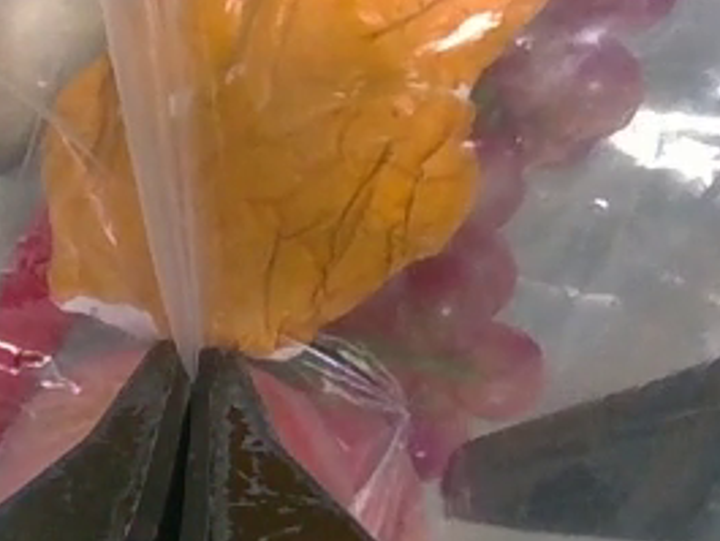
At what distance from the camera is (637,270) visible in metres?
0.219

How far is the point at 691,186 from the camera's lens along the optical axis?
220 mm

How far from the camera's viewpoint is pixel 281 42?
0.158 metres

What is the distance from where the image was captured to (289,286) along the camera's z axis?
0.165m

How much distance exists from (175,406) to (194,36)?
0.202 ft

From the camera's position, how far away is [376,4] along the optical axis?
6.20 inches

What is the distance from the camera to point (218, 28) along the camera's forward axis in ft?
0.519

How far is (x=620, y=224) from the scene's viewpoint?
0.218 m

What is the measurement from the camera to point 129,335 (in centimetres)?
16.9

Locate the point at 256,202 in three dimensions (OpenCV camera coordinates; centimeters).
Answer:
(-1.5, -1.0, 16.4)

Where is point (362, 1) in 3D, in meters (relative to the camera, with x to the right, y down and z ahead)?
(0.000, -0.036, 0.157)

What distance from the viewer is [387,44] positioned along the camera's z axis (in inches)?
6.25

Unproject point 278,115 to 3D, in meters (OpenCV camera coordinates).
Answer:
(-0.012, -0.021, 0.161)

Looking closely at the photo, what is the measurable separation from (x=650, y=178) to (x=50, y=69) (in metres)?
0.114
